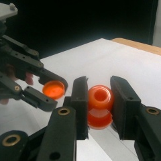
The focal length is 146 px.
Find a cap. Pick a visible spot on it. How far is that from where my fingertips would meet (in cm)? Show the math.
Where the fingertips would meet: pixel (97, 88), depth ~ 11.2 cm
Cap: pixel (53, 89), depth ~ 17.9 cm
Ahead = object depth - fingertip depth = 17.9 - 11.2 = 6.7 cm
Right of the fingertips ~ -4.9 cm
Down from the fingertips ~ 0.5 cm
Distance = sqrt(ahead**2 + right**2 + down**2) = sqrt(6.7**2 + (-4.9)**2 + 0.5**2) = 8.3 cm
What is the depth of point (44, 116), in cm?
28.1
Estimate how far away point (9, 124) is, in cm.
27.5
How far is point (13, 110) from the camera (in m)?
0.308
